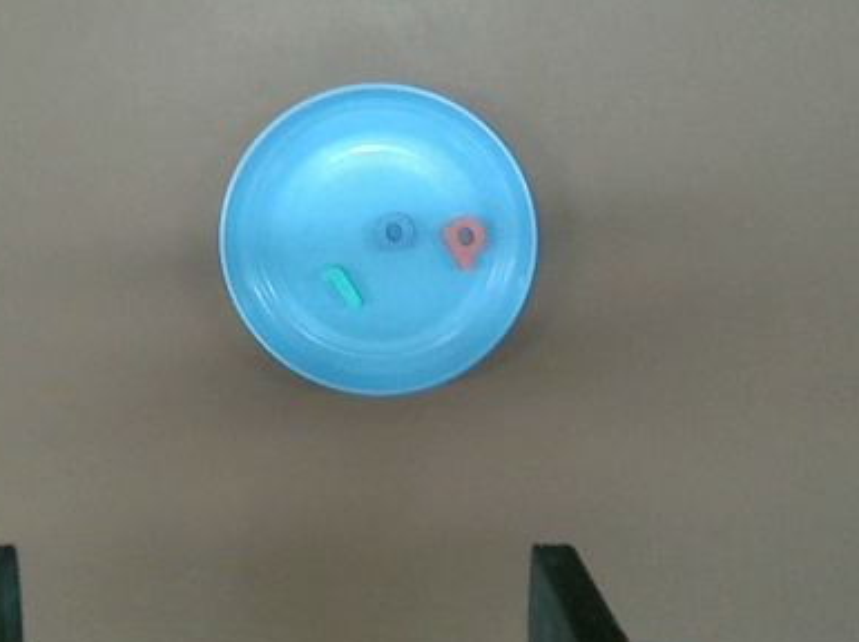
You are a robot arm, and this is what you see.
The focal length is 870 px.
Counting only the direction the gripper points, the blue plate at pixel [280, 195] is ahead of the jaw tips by 398 mm.
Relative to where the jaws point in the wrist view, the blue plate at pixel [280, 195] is 55 mm up.
